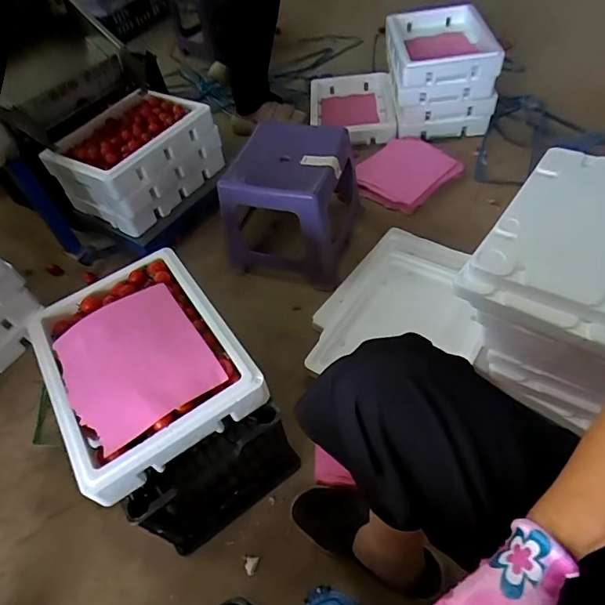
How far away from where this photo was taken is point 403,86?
4.455ft

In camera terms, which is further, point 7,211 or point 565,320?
point 7,211

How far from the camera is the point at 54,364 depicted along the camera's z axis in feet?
2.21

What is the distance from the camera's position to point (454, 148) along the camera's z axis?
1335 mm

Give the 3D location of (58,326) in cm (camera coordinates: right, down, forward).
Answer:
(-41.4, 4.1, 75.8)

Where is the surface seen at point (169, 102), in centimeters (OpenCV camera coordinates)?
(-36.8, -55.4, 123.8)

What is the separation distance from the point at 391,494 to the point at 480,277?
402mm

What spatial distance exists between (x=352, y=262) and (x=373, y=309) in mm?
246

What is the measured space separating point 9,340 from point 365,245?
0.90m

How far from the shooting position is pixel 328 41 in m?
2.17

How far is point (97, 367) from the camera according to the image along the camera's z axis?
24.79 inches

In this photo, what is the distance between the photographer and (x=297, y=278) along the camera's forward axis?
107.9cm

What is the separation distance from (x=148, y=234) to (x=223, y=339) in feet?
2.06

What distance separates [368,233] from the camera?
1202mm

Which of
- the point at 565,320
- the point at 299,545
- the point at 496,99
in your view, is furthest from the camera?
the point at 496,99

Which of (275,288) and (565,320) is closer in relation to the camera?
(565,320)

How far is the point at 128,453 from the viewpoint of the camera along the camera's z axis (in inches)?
22.69

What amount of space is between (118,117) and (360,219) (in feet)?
2.34

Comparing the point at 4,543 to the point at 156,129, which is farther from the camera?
the point at 156,129

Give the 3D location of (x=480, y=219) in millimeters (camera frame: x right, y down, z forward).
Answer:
(455, -214, 1145)

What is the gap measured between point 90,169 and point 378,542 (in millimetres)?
947

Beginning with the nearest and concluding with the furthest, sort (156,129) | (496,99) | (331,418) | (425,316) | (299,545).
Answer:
(331,418) → (299,545) → (425,316) → (156,129) → (496,99)

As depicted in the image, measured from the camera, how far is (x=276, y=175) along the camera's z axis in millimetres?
1107
